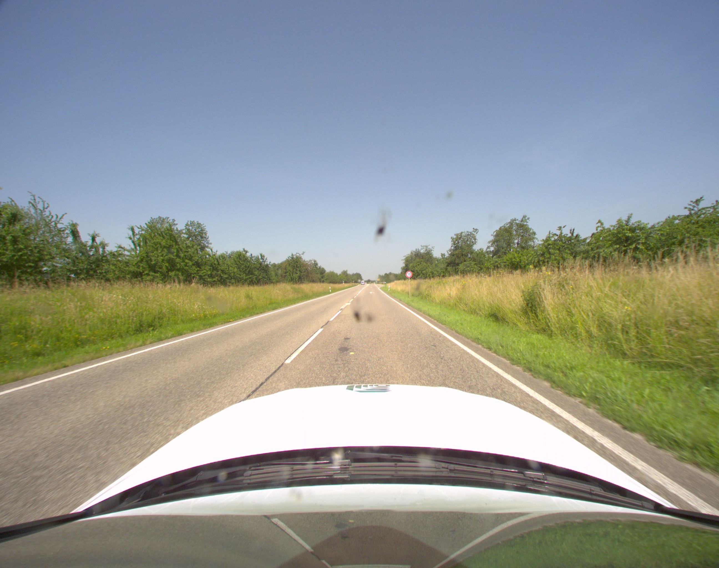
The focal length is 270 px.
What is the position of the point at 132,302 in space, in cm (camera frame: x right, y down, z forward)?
(-901, 76, 1045)

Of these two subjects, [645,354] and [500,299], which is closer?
[645,354]

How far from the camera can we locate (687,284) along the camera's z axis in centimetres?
495

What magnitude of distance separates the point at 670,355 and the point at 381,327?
261 inches

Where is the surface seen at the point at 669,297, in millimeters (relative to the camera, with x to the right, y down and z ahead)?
(5599, 268, 4934)

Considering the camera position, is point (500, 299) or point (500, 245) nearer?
point (500, 299)

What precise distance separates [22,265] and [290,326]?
14004 millimetres

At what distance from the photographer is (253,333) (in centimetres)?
873

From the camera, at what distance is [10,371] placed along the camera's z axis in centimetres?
492

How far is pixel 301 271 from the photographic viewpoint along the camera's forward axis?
6439 cm

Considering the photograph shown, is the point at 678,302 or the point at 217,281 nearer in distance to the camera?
the point at 678,302

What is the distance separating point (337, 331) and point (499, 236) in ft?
155

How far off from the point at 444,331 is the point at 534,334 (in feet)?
7.70

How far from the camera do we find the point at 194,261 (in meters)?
32.6

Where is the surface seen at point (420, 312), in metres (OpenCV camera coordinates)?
(2.80, 1.51, 13.42)

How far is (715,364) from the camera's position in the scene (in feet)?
12.0

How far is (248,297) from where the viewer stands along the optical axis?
19335 mm

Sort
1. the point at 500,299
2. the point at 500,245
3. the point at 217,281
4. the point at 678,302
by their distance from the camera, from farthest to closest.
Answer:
the point at 500,245 > the point at 217,281 > the point at 500,299 > the point at 678,302

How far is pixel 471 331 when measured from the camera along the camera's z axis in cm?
767

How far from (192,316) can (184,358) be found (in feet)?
23.5

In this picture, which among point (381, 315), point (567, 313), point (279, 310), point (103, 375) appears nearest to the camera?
point (103, 375)

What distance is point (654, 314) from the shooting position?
4853mm

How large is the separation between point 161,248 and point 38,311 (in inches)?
739
